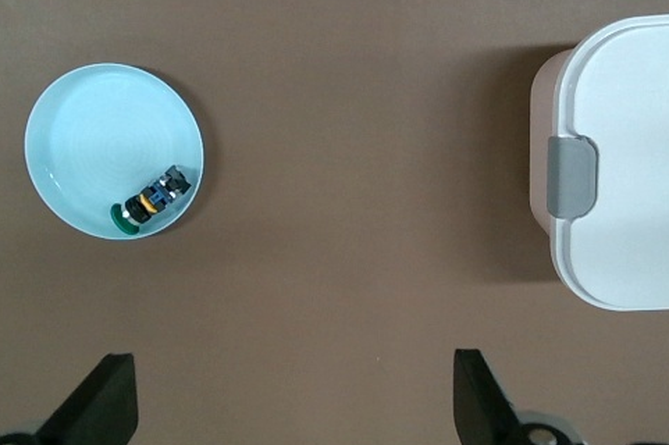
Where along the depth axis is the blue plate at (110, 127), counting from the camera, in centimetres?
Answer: 56.7 centimetres
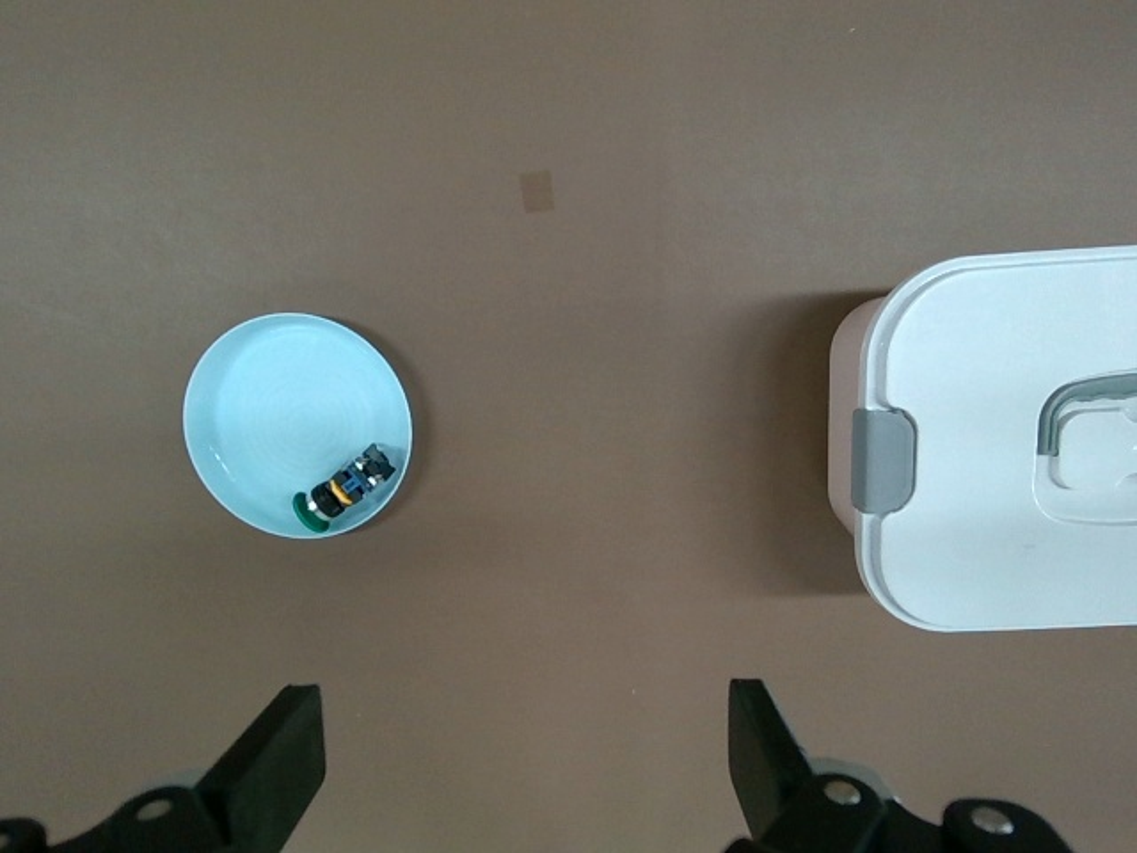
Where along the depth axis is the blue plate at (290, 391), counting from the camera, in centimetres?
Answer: 56.6 centimetres
